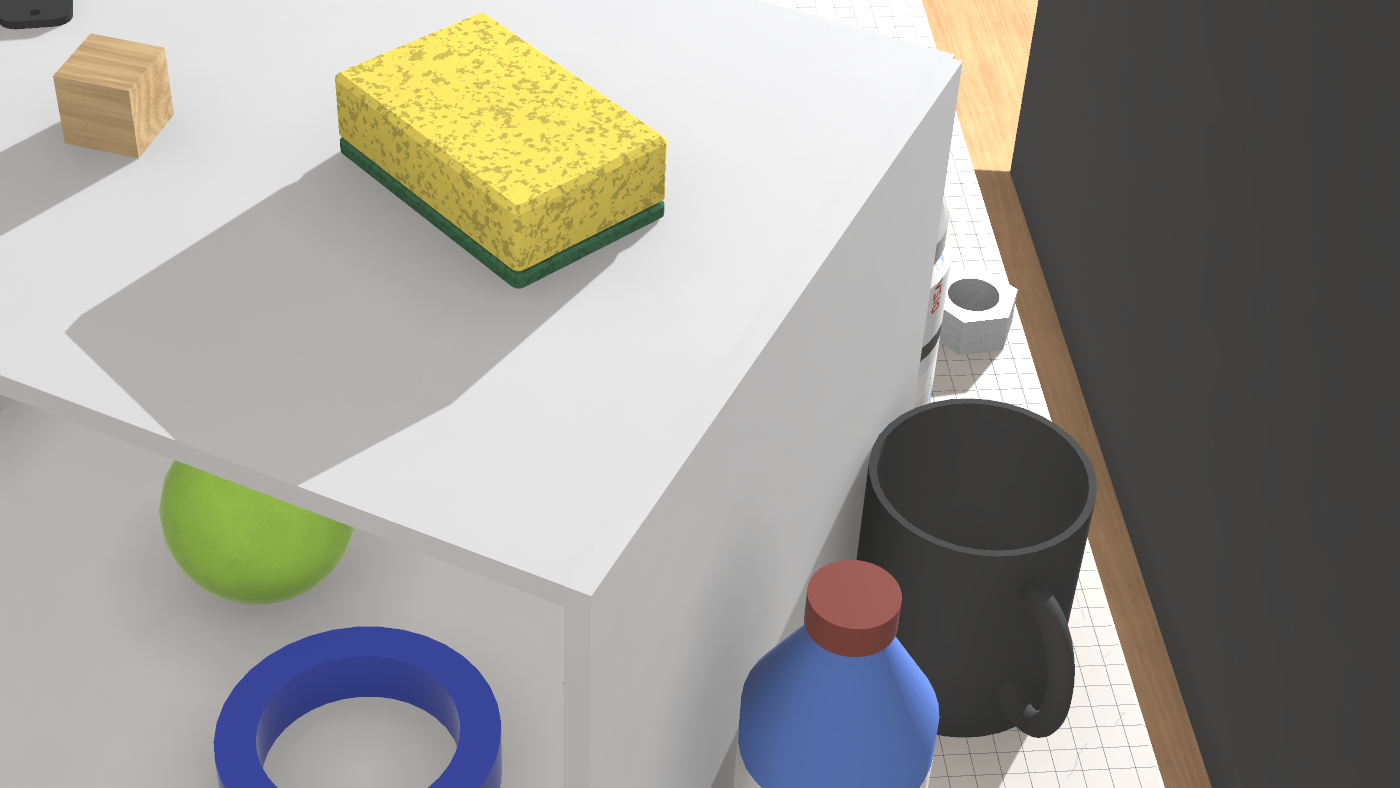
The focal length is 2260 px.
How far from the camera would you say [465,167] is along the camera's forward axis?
2.302ft

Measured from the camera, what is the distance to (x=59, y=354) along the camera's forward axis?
2.220 feet

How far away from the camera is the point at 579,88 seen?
737 mm

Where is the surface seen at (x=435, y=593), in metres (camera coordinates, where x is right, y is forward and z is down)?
(-0.110, 0.937, 0.083)

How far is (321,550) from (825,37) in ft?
0.931

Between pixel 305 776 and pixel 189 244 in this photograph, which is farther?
pixel 305 776

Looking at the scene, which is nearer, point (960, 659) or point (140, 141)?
point (140, 141)

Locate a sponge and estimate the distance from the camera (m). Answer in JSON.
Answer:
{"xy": [501, 148], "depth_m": 0.710}

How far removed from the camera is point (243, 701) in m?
0.859

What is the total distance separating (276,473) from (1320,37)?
1.005 metres

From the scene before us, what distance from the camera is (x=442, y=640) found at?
918mm

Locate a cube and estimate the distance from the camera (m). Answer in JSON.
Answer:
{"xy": [114, 95], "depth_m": 0.737}

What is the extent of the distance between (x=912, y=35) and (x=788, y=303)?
611 mm

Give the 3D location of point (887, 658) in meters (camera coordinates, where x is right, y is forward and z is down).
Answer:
(0.060, 0.722, 0.084)

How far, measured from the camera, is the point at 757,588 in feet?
2.558

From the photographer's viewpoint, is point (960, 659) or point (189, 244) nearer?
point (189, 244)

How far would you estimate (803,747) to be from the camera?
2.378 feet

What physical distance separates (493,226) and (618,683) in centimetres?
14.8

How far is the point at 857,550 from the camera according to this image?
91.4cm
